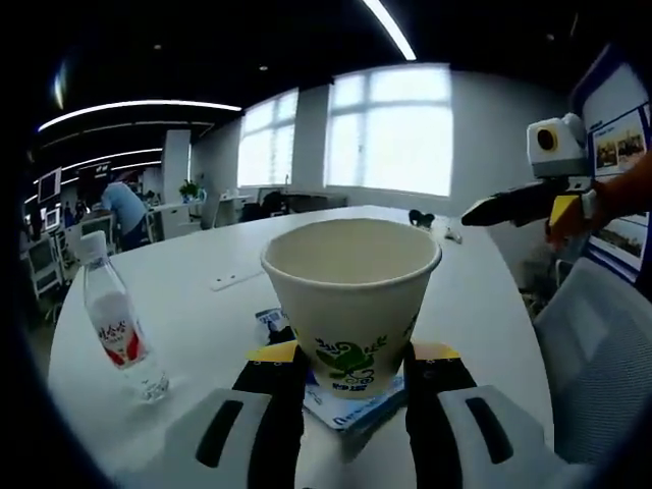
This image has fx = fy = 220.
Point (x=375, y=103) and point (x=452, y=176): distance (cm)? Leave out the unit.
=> 137.0
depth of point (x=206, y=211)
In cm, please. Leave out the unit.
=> 188.3
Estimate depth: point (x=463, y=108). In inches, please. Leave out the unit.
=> 70.1
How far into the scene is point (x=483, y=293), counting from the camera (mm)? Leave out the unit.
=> 404
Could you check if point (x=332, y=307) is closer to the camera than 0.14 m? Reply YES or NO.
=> YES
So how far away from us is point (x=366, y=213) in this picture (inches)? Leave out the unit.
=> 59.5
